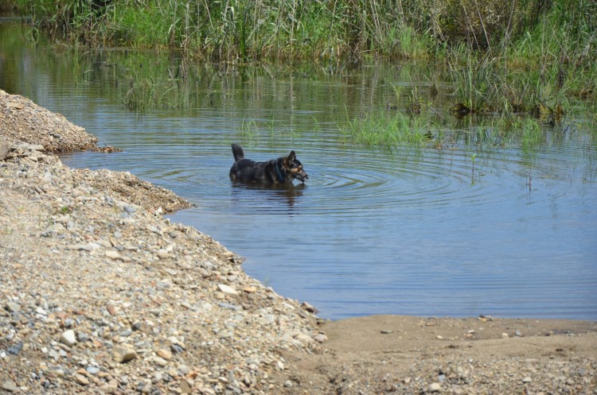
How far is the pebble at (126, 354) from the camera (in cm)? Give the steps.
Edges: (113, 354), (137, 354)
Actual size ≈ 14.5 cm
Size in the image = 137 − 113 = 24 px
Focal length ≈ 1790 px
Distance = focal length × actual size ÷ size in the image = 1790 × 14.5 ÷ 24 = 1081.5 cm
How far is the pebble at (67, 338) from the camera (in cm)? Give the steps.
Edges: (68, 329), (68, 346)
Actual size ≈ 10.4 cm
Size in the image = 346 − 329 = 17 px
Distance = focal length × actual size ÷ size in the image = 1790 × 10.4 ÷ 17 = 1095.1 cm
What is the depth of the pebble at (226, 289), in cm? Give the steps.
Edges: (217, 286), (237, 292)
Actual size ≈ 15.9 cm
Size in the image = √((237 − 217)² + (292 − 286)²) = 21 px
Distance = focal length × actual size ÷ size in the image = 1790 × 15.9 ÷ 21 = 1355.3 cm
